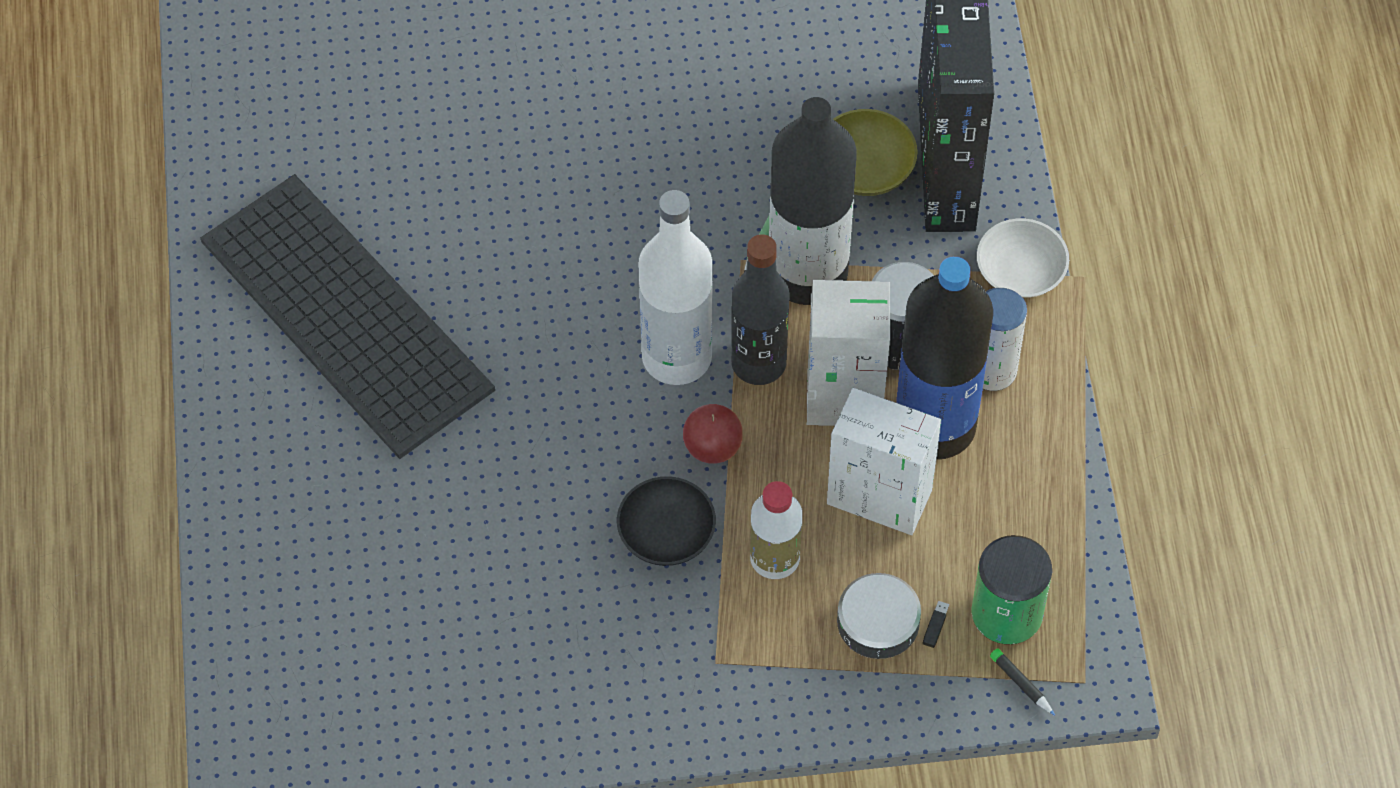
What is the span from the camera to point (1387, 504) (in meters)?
4.377

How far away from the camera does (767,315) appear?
10.992 feet

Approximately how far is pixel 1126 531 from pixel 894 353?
100.8 centimetres

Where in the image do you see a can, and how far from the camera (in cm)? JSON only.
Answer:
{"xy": [1004, 338], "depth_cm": 336.8}

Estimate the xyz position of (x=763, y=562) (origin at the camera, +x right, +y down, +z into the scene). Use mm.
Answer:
(66, 174, 3331)

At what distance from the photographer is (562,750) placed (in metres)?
3.264

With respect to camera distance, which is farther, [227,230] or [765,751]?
[227,230]

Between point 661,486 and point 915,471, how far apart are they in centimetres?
29.0

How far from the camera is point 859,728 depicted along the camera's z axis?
3276 mm

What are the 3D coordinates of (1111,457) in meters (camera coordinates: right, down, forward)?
(0.563, 0.087, 4.414)

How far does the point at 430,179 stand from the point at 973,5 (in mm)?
648

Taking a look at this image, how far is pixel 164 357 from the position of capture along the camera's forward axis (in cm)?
449.6

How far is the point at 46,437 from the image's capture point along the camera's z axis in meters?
4.434

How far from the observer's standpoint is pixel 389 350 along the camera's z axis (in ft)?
11.409

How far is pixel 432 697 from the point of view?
3.294 metres

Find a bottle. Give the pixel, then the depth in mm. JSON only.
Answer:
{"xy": [812, 199], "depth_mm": 3339}

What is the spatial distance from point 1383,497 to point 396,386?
1565 millimetres

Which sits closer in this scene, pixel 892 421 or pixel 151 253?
pixel 892 421

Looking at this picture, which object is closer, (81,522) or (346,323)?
(346,323)
